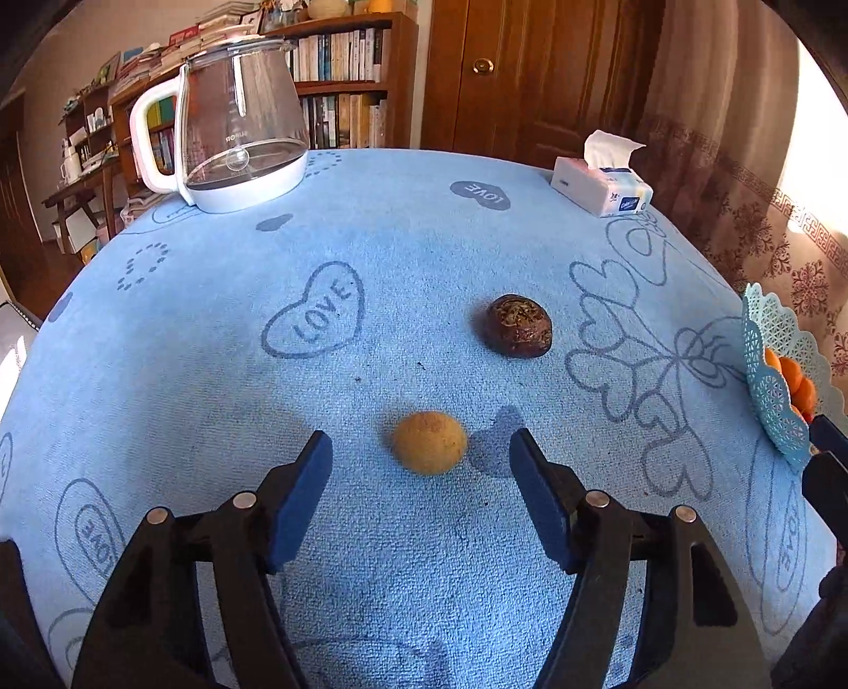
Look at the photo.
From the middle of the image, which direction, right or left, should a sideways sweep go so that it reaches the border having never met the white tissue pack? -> Left
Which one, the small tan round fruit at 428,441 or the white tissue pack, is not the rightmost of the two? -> The small tan round fruit
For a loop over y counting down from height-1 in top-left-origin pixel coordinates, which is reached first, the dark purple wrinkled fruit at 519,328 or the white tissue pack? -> The dark purple wrinkled fruit
